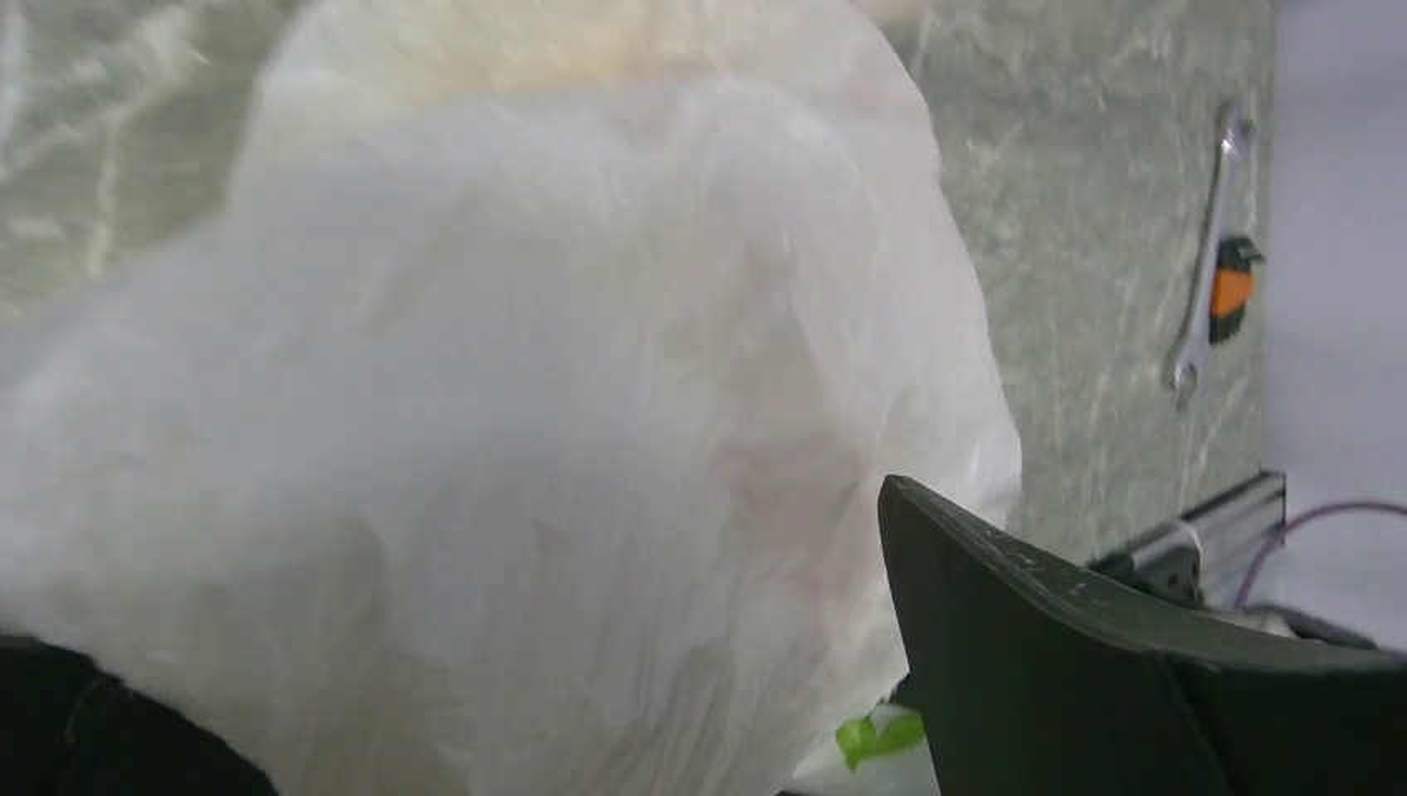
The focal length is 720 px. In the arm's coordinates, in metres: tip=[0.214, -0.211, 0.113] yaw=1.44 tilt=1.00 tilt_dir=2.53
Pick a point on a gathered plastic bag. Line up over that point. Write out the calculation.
Gathered plastic bag: pixel (457, 364)
Where the gripper would land: (499, 442)
Offset right in the image ≈ -0.022 m
Offset up in the image ≈ 0.025 m
Image right, in the arm's axes = (cos(yaw), sin(yaw)) = (cos(1.44), sin(1.44)) = (0.130, 0.991)
Image up, in the arm's axes = (-sin(yaw), cos(yaw)) = (-0.991, 0.130)
Move = offset right · image right + offset up · image up = -0.022 · (0.130, 0.991) + 0.025 · (-0.991, 0.130) = (-0.028, -0.019) m
Target = tip + move = (0.214, -0.211) + (-0.028, -0.019) = (0.186, -0.230) m
Length of the move = √((-0.028)² + (-0.019)²) = 0.034 m
Already lined up (within 0.02 m)? 0.034 ≥ 0.02, so no
